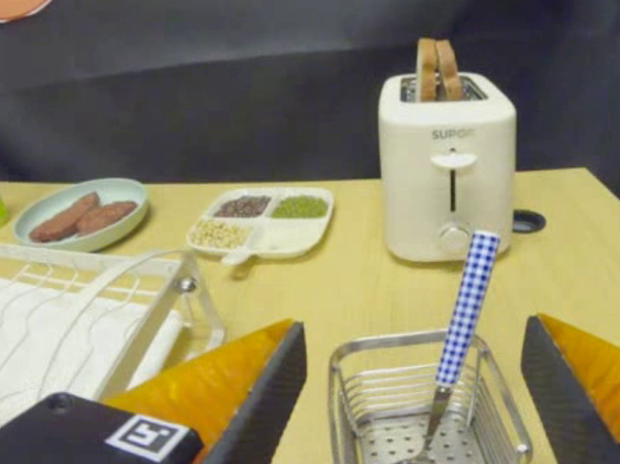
which is deeper the cream toaster @ 447,165 or pixel 171,7
Answer: Pixel 171,7 is further.
which is deeper the counter @ 616,283 or pixel 359,450
Answer: The counter @ 616,283 is further.
which is deeper pixel 598,202 or pixel 197,403
Answer: Pixel 598,202 is further.
which is deeper pixel 393,101 or pixel 211,22
Answer: Pixel 211,22 is further.
